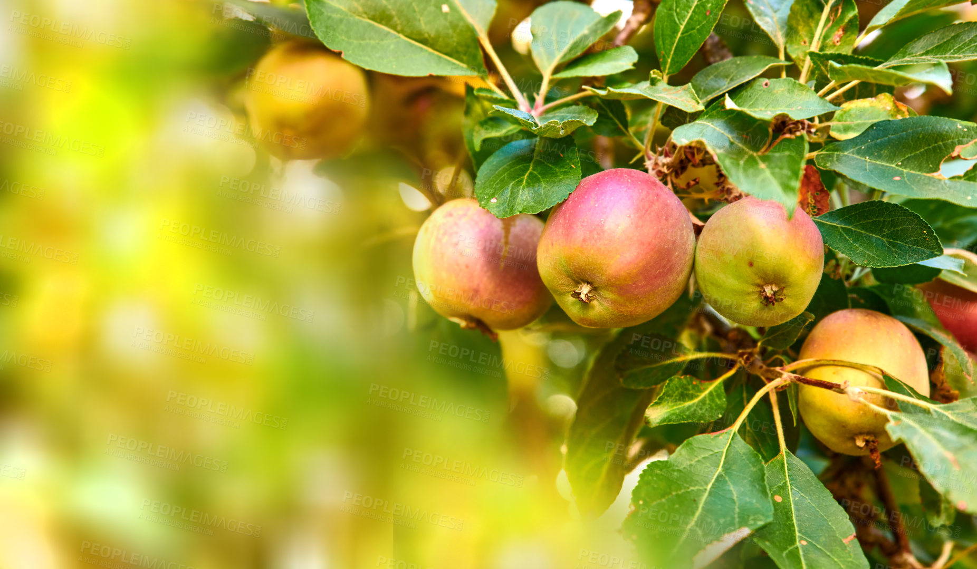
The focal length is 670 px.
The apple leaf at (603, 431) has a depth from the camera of 12 in.
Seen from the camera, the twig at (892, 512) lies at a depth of 13 in.
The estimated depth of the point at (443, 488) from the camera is 15 in.
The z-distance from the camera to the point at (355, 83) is 13 in.
